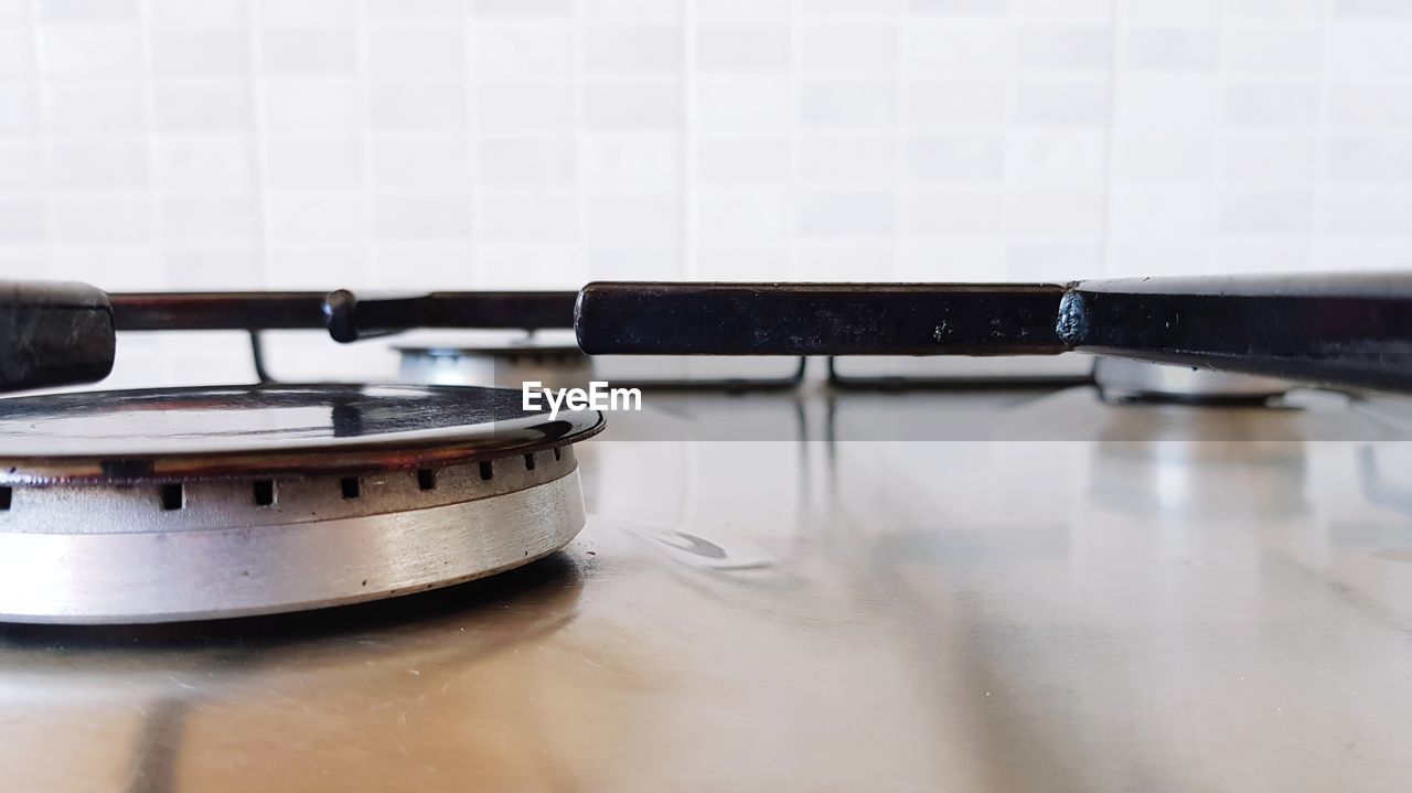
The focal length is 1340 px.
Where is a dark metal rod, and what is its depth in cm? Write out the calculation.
Position in the image: (816, 321)
Edges: (575, 321), (1054, 321)
Apparent size = 1054 − 575 = 479 px
True size ≈ 8.6 cm
Depth = focal length × true size ÷ apparent size = 1340 × 8.6 ÷ 479 = 24.1 cm
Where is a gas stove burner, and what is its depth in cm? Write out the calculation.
Position in the image: (495, 364)
Edges: (402, 363), (591, 365)
Apparent size = √((591 − 402)² + (365 − 363)²) = 189 px
True size ≈ 6.3 cm
Depth = focal length × true size ÷ apparent size = 1340 × 6.3 ÷ 189 = 44.7 cm
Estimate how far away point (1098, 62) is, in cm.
56.5
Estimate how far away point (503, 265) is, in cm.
58.1
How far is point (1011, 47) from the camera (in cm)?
56.4
